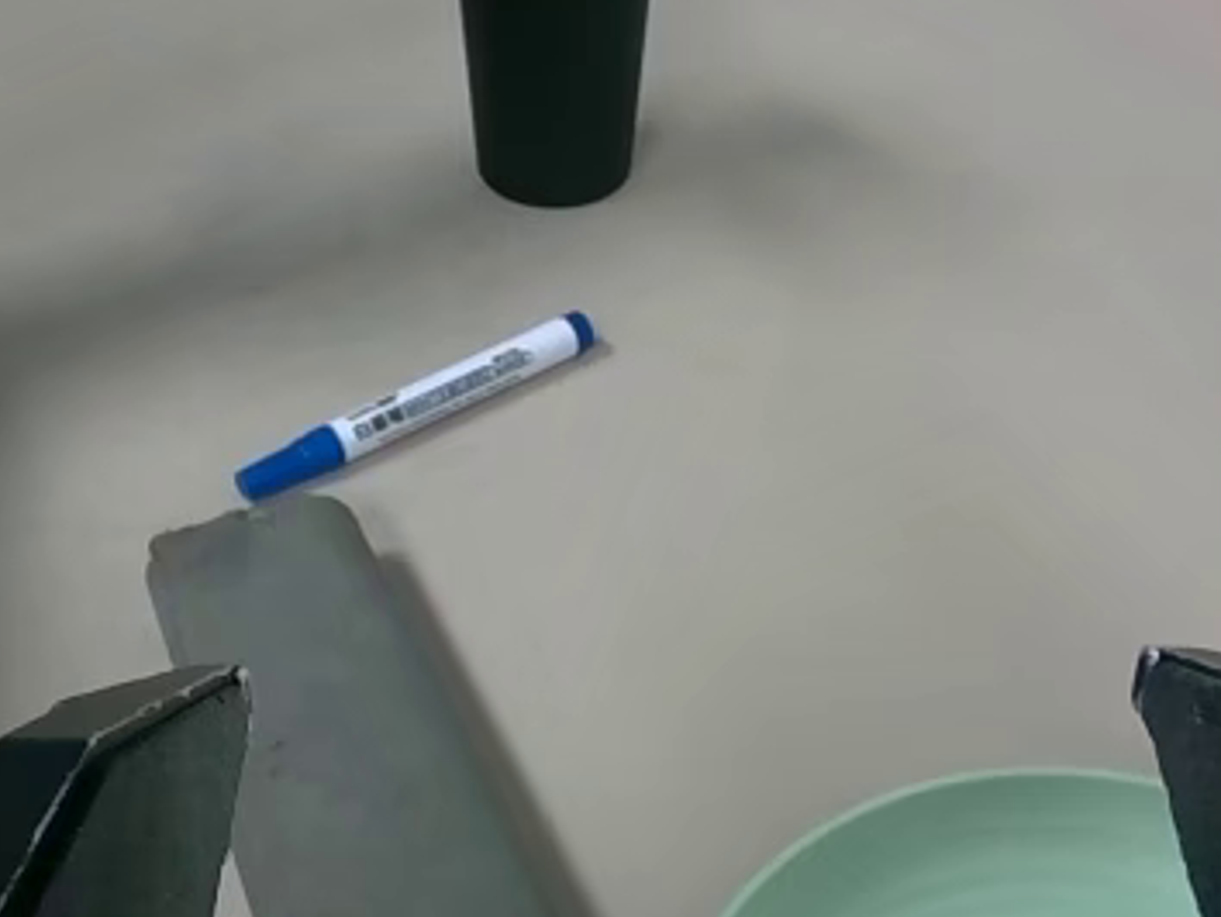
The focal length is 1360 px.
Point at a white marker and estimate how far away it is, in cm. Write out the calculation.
Pixel: (508, 363)
Edges: (238, 488), (592, 325)
Size in the image = √((592 - 238)² + (488 - 325)²) = 390 px
Real size ≈ 12.2 cm
Distance from the camera = focal length × real size / size in the image = 1360 × 12.2 / 390 = 42.5 cm
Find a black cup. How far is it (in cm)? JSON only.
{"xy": [563, 122], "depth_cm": 46.8}
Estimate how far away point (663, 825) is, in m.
0.31
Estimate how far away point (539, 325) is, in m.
0.42
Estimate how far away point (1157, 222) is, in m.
0.49
